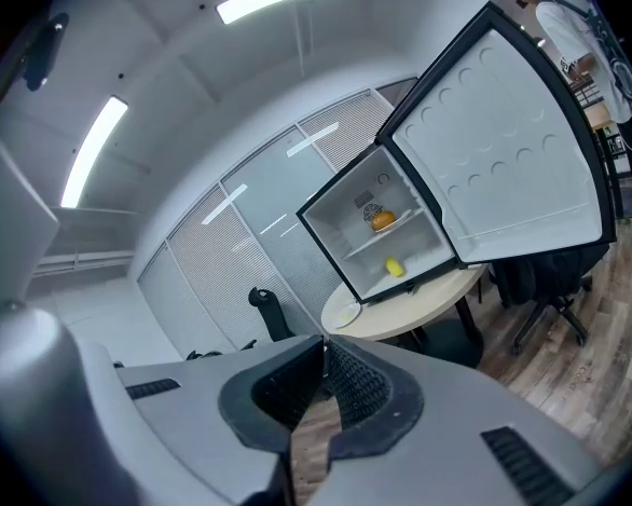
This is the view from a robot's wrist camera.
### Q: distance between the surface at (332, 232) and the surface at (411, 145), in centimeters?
44.0 cm.

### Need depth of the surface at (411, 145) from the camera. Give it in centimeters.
30.7 cm.

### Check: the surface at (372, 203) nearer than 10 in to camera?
No.

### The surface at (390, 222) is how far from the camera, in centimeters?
53.1 cm.

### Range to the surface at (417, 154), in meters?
0.309 m.

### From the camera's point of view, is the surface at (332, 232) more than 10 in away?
Yes.

